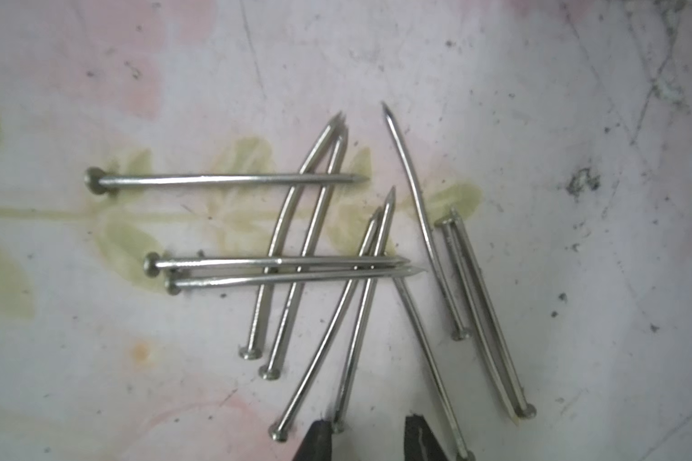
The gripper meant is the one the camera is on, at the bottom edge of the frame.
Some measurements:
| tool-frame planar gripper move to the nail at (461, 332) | Right: 32mm, up: 21mm |
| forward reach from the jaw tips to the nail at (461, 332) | 20mm |
